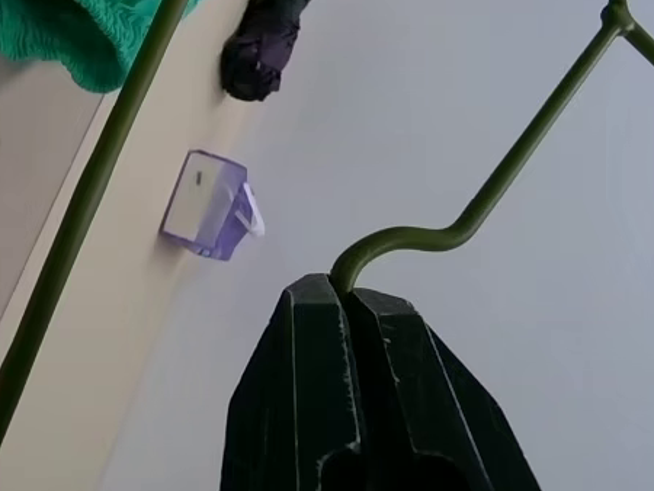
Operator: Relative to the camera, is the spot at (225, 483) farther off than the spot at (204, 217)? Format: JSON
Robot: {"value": false}
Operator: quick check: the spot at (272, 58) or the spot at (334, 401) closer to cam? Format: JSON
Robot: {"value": "spot at (334, 401)"}
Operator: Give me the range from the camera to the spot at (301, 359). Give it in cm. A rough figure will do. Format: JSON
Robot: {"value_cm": 7}
